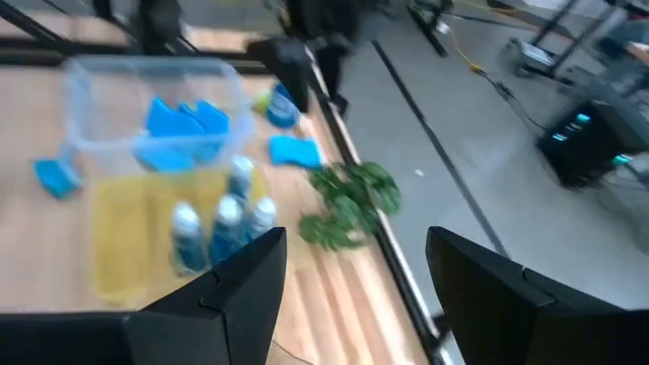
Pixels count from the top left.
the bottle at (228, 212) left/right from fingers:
143 mm to the left
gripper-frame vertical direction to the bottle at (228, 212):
down
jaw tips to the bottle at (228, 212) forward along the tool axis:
287 mm
